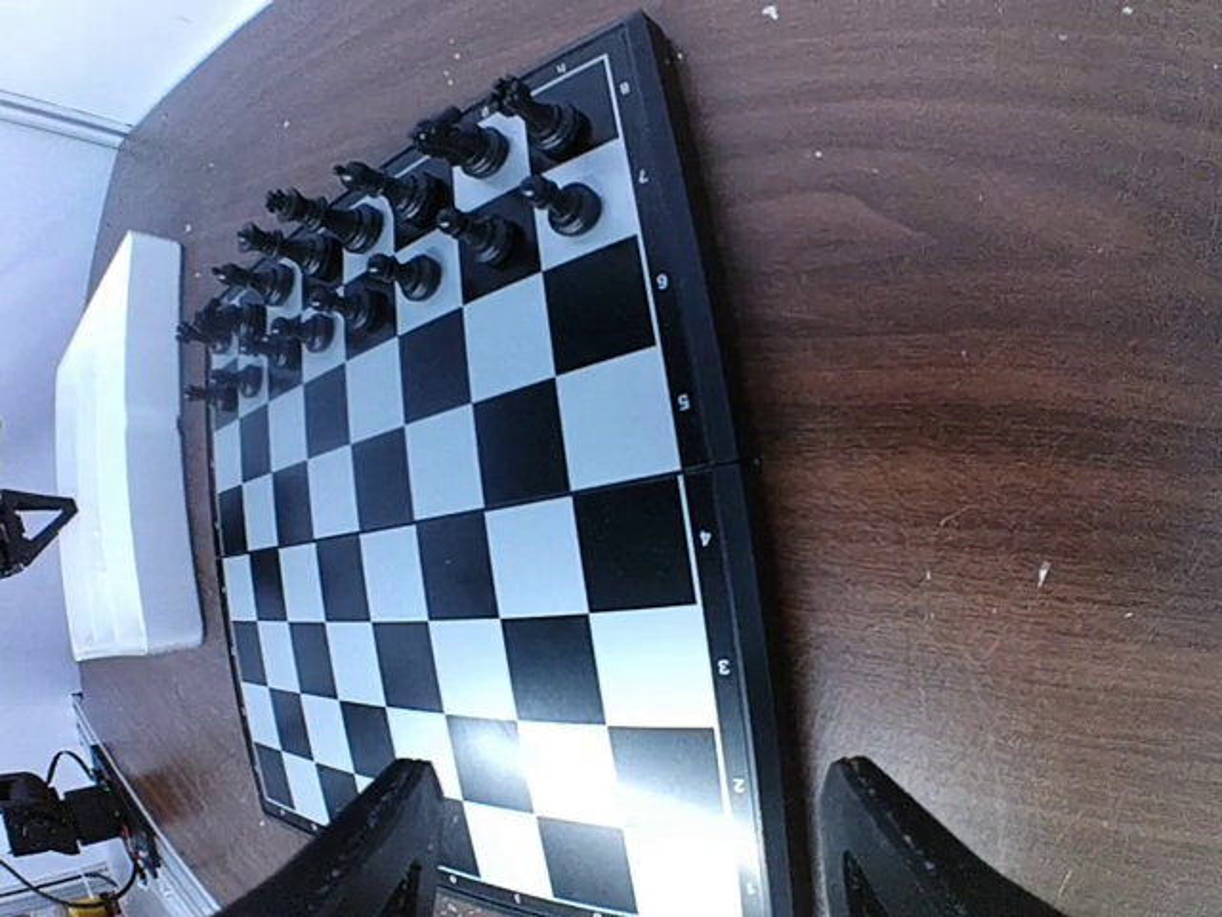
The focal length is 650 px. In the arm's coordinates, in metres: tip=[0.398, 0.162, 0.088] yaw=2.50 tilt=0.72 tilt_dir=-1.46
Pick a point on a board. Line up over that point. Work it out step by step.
Board: pixel (485, 549)
Spot straight below the gripper: (774, 693)
Gap right in the picture ≈ -0.086 m
Gap up in the picture ≈ 0.035 m
Picture right, in the arm's axes = (cos(yaw), sin(yaw)) = (cos(2.50), sin(2.50)) = (-0.801, 0.598)
Picture up, in the arm's axes = (-sin(yaw), cos(yaw)) = (-0.598, -0.801)
Move = gap right × picture right + gap up × picture up = -0.086 × (-0.801, 0.598) + 0.035 × (-0.598, -0.801) = (0.048, -0.079) m
Goal = tip + move = (0.398, 0.162) + (0.048, -0.079) = (0.446, 0.083) m
Length of the move = √(0.048² + (-0.079)²) = 0.092 m
Already lined up (within 0.02 m)? 0.092 ≥ 0.02, so no
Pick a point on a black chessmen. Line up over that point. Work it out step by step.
Black chessmen: pixel (358, 228)
Spot straight below the gripper: (774, 693)
Gap right in the picture ≈ -0.142 m
Gap up in the picture ≈ 0.152 m
Picture right, in the arm's axes = (cos(yaw), sin(yaw)) = (cos(2.50), sin(2.50)) = (-0.801, 0.598)
Picture up, in the arm's axes = (-sin(yaw), cos(yaw)) = (-0.598, -0.801)
Move = gap right × picture right + gap up × picture up = -0.142 × (-0.801, 0.598) + 0.152 × (-0.598, -0.801) = (0.023, -0.207) m
Goal = tip + move = (0.398, 0.162) + (0.023, -0.207) = (0.421, -0.045) m
Length of the move = √(0.023² + (-0.207)²) = 0.208 m
Already lined up (within 0.02 m)? 0.208 ≥ 0.02, so no
